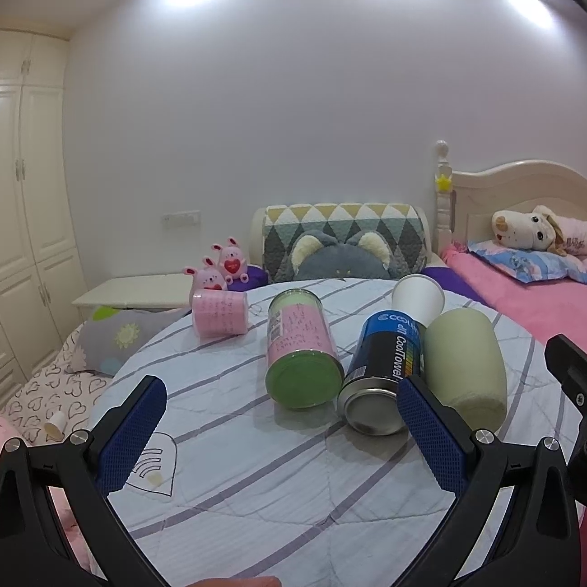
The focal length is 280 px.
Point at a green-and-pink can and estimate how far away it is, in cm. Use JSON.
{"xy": [302, 348], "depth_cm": 21.8}
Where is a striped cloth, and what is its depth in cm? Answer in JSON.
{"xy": [268, 470], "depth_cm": 17.6}
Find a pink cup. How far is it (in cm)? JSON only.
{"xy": [221, 314], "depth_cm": 34.2}
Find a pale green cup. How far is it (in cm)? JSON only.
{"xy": [467, 366], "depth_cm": 16.8}
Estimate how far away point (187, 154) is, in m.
1.206
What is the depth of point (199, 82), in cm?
103.3
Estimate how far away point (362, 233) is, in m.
0.996
